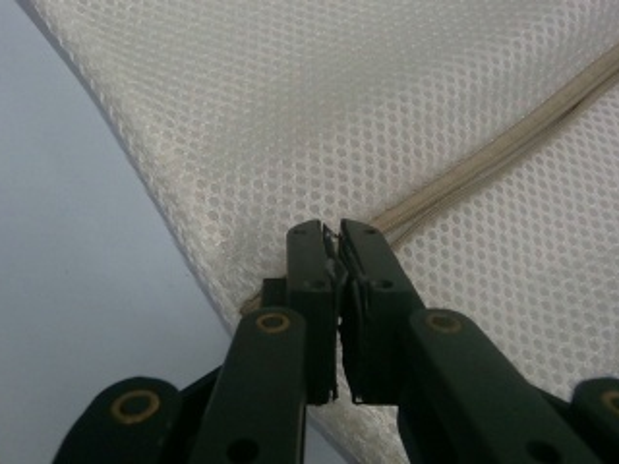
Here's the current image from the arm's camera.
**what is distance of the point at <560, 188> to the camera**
12.2 cm.

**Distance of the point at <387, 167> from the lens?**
11.5 cm.

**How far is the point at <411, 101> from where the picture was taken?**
13.5 cm.

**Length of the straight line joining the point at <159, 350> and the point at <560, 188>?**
12.1 cm.

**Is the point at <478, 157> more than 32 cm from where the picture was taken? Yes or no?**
No.

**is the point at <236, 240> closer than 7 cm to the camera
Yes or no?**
No.

